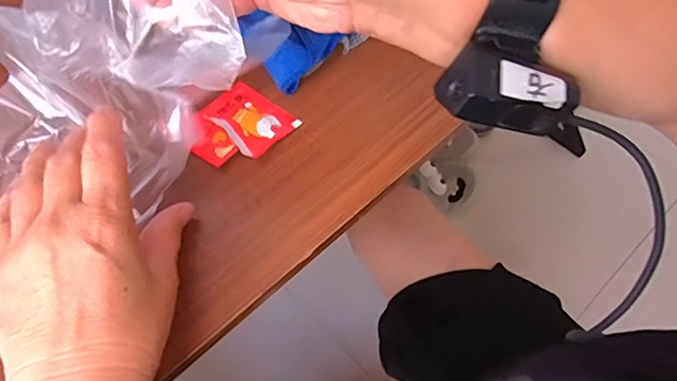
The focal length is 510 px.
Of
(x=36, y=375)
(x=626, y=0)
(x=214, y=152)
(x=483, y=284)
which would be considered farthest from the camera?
(x=483, y=284)

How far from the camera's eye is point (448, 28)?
26.1 centimetres

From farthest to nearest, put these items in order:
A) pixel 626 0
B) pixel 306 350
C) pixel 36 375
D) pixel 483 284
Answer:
pixel 306 350 → pixel 483 284 → pixel 626 0 → pixel 36 375

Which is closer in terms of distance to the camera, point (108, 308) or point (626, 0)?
point (108, 308)

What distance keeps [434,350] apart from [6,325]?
0.398 m

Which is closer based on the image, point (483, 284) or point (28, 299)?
point (28, 299)

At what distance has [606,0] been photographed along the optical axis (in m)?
0.255

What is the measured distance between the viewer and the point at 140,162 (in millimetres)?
321

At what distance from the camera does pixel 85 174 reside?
247 mm

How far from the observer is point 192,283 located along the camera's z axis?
0.292 meters

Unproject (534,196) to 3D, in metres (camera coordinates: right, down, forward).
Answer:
(0.367, 0.011, 0.955)

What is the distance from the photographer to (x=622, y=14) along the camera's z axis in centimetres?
25.5

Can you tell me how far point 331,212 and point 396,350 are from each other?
0.280 metres

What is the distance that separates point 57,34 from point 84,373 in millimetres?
159

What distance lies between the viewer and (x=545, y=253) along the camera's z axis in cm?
99.1

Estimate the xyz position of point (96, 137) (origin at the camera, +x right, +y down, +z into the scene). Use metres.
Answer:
(-0.121, -0.027, 0.256)

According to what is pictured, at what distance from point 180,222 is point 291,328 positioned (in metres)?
0.724

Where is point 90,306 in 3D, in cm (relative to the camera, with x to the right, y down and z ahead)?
(-10.9, 5.1, 22.4)

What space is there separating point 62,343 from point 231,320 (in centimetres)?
9.0

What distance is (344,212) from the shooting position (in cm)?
31.8

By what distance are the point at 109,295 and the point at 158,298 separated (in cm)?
2.7

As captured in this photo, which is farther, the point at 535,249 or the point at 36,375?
the point at 535,249

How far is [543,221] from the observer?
973 millimetres
